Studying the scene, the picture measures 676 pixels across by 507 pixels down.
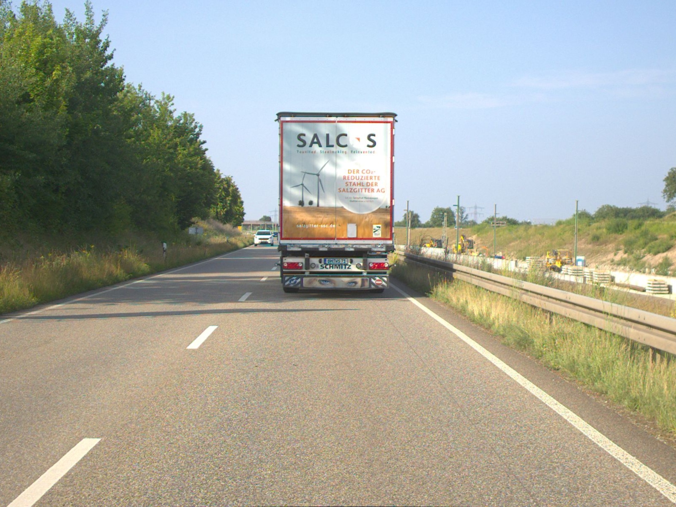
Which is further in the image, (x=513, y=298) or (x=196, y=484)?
(x=513, y=298)

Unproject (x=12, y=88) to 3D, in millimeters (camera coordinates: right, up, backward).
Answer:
(-11448, 5751, -50969)

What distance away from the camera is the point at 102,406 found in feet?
40.9

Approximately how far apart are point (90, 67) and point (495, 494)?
51.2 meters

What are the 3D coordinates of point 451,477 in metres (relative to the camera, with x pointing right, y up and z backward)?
(0.71, -1.39, -9.04)

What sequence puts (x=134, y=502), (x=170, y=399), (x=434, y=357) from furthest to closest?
(x=434, y=357) > (x=170, y=399) > (x=134, y=502)

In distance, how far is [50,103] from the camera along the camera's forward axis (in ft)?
172

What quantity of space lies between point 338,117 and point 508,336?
11416 mm

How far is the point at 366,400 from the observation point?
12996mm

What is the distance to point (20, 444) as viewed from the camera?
33.7ft

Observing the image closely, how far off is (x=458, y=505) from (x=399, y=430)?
2.88 meters

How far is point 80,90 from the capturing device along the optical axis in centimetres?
5440

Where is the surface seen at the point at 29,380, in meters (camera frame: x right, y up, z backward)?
(-3.11, -1.28, -14.62)

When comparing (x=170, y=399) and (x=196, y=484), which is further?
(x=170, y=399)

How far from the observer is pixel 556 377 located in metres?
15.1

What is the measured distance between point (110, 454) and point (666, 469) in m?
3.68

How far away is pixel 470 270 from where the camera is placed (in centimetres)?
3129

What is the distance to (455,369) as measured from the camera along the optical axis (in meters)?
15.8

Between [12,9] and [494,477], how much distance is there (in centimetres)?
5129

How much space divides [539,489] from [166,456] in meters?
2.69

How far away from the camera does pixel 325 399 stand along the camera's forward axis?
12.9 m

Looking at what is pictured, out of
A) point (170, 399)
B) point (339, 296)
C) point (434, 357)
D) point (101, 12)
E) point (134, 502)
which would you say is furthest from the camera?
point (101, 12)

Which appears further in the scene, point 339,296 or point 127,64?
point 127,64
